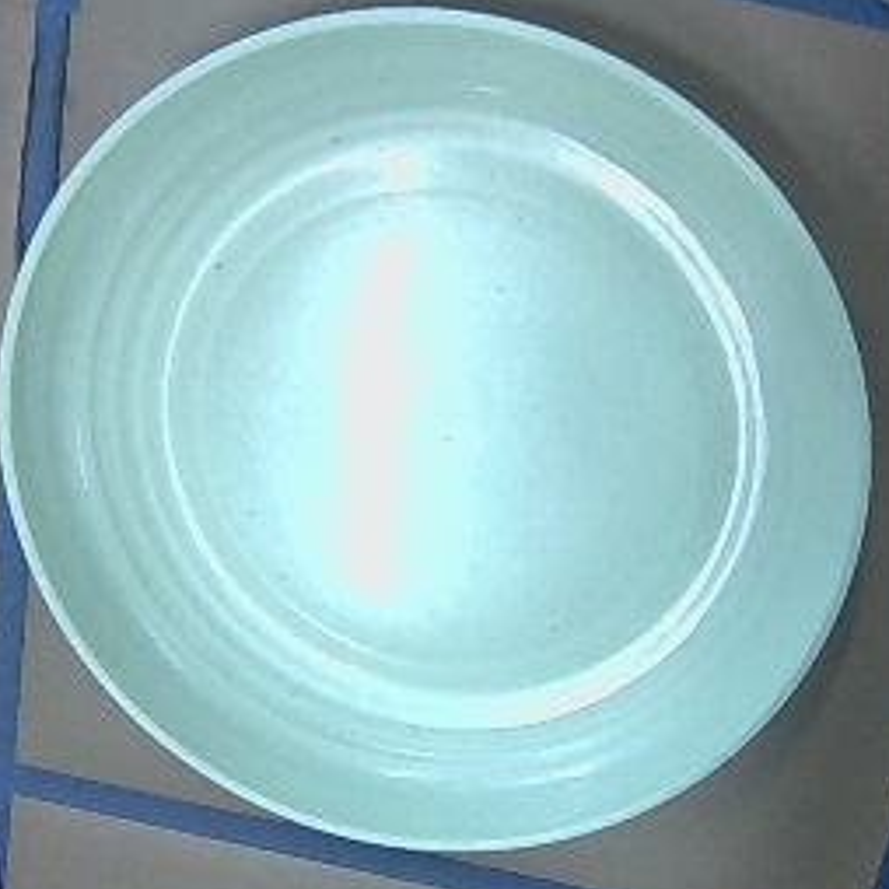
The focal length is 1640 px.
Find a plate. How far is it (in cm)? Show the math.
Position in the image: (435, 393)
Endpoints: (1, 430), (866, 430)
Size in the image = 866 − 1 = 865 px
Actual size ≈ 19.6 cm
Depth = focal length × actual size ÷ size in the image = 1640 × 19.6 ÷ 865 = 37.2 cm
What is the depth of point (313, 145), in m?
0.361
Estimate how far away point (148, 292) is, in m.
0.375
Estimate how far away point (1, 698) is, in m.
0.429
